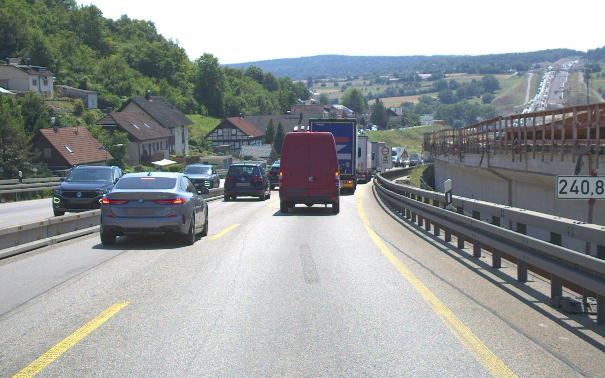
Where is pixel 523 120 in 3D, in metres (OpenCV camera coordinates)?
(9.40, -2.73, 45.51)

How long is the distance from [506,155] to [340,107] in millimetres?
10702

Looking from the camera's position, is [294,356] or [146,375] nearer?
[146,375]

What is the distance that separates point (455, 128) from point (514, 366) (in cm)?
6533

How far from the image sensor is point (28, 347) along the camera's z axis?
9.24 m

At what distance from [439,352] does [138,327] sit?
9.68ft

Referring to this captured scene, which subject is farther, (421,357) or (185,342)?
(185,342)

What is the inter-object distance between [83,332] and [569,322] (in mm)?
4858

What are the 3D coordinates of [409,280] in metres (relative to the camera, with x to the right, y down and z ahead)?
(1.49, 1.29, 14.73)

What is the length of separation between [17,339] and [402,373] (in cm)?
365

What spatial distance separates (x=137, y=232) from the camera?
65.0 ft

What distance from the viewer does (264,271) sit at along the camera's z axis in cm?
1577

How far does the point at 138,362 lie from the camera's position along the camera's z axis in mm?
8511

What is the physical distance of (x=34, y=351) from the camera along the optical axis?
29.5 feet

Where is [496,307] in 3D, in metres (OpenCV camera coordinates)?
(2.17, 1.34, 11.95)

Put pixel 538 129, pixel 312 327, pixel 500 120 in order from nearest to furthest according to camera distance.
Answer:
1. pixel 312 327
2. pixel 538 129
3. pixel 500 120

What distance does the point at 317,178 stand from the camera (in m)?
34.0

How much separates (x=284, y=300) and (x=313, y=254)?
21.3ft

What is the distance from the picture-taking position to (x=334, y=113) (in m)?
58.1

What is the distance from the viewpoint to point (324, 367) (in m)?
8.28

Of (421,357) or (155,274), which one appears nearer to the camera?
(421,357)

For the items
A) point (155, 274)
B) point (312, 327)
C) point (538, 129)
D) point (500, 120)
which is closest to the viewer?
point (312, 327)

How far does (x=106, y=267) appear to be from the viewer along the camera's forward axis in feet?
54.1
